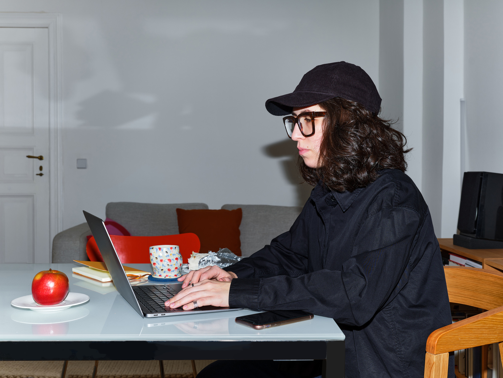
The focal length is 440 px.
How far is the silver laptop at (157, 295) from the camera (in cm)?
95.4
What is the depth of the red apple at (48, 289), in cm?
93.9
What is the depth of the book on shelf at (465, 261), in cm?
215.4
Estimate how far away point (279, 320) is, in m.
0.87
